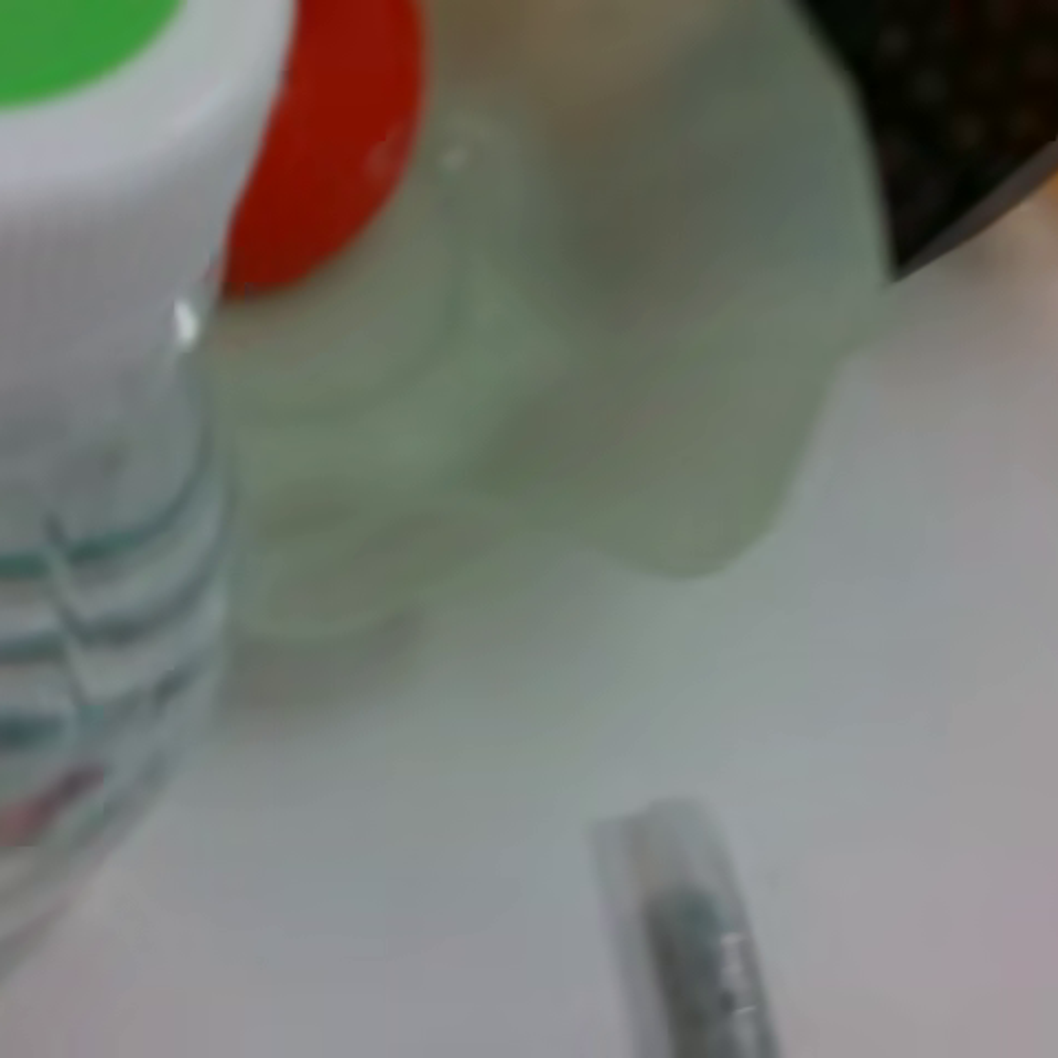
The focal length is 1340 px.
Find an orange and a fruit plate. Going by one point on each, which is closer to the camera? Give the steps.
Orange: pixel (333, 153), depth ≈ 24.0 cm
Fruit plate: pixel (649, 331), depth ≈ 26.9 cm
Depths: 24.0 < 26.9
Answer: orange
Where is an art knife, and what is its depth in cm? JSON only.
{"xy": [695, 951], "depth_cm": 24.4}
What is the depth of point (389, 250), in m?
0.28
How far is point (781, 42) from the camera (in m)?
0.28
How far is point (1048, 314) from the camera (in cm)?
36.0
